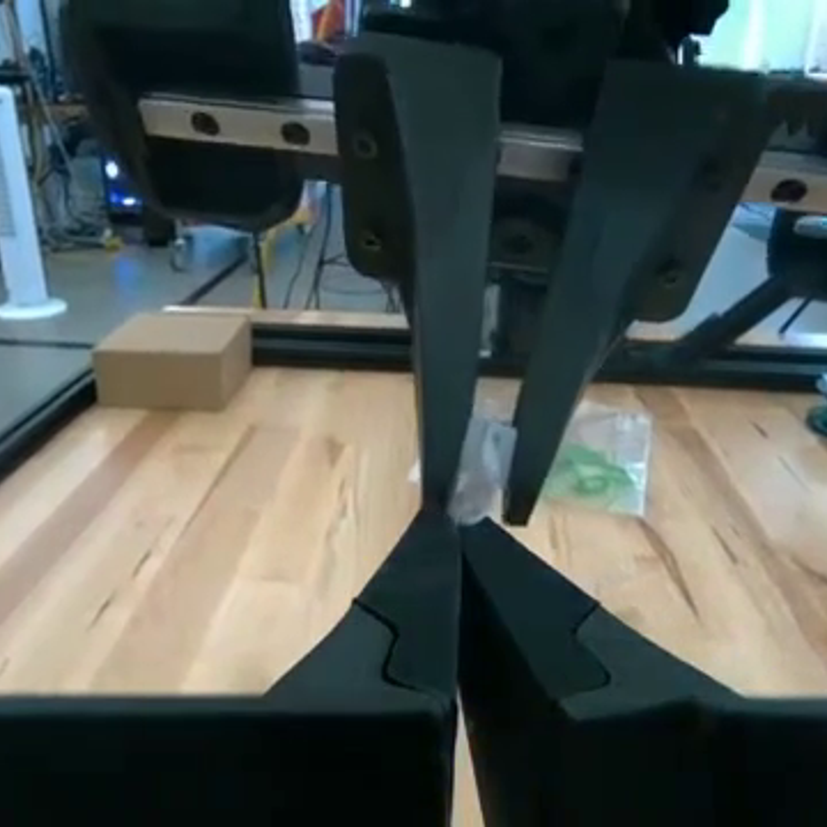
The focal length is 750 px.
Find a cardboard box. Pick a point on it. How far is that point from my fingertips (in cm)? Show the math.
Where the fingertips would meet: pixel (456, 551), depth: about 11.0 cm
Cardboard box: pixel (175, 359), depth: about 59.3 cm
Ahead = object depth - fingertip depth = 59.3 - 11.0 = 48.3 cm
Right of the fingertips: about -17.9 cm
Down from the fingertips: about -6.8 cm
Distance = sqrt(ahead^2 + right^2 + down^2) = sqrt(48.3^2 + (-17.9)^2 + (-6.8)^2) = 52.0 cm
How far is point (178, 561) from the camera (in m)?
0.421
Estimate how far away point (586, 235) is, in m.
0.125
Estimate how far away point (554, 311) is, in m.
0.120
